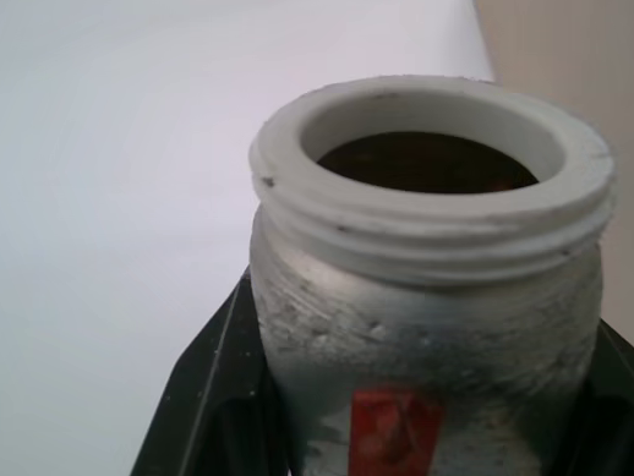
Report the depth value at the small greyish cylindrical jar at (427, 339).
5.2 centimeters

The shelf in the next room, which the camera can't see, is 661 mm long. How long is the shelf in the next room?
661 mm

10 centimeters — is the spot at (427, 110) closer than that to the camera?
yes

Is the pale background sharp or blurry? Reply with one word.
Blurry

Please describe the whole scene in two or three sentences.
A worn silvery-grey cylindrical container with a thick whitish rim and a dark opening is seen up close, with a red patch on its front. Black parts, likely the gripper's, show on either side of it. Behind it are a plain pale surface and a beige-brown area on the right.

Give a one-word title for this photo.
Container

